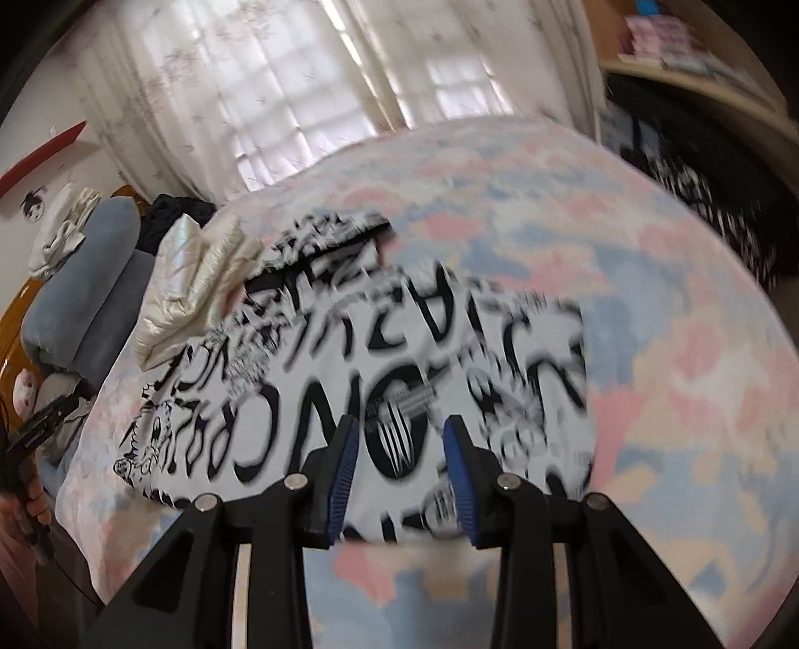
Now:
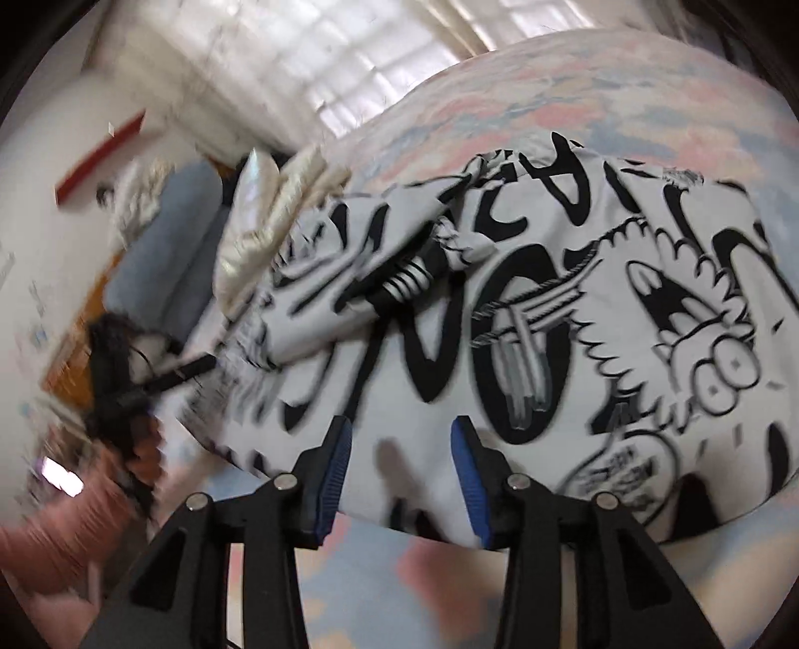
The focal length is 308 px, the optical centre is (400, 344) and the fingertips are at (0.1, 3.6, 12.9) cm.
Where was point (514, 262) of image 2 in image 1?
[395, 371]
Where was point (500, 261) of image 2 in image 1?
[386, 369]
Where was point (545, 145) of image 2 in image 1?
[427, 273]
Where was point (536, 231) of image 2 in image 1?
[410, 347]
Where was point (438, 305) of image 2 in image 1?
[344, 396]
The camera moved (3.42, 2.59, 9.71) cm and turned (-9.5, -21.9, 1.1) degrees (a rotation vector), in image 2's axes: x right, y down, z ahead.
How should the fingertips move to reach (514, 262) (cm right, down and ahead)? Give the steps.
In image 1: (395, 371)
Lens distortion: too large to triangulate
Depth ≈ 16.1 cm
Right of the camera ≈ 6.4 cm
Down from the camera ≈ -4.6 cm
From the fingertips = (right, down, depth) - fingertips = (6.4, -4.6, 16.1) - (0.1, 3.6, 12.9) = (6.3, -8.2, 3.2) cm
Between the fingers? no
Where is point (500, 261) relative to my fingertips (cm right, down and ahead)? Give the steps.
In image 1: (386, 369)
Lens distortion: too large to triangulate
Depth ≈ 16.7 cm
Right of the camera ≈ 5.8 cm
Down from the camera ≈ -4.8 cm
From the fingertips = (right, down, depth) - fingertips = (5.8, -4.8, 16.7) - (0.1, 3.6, 12.9) = (5.7, -8.4, 3.8) cm
Between the fingers? no
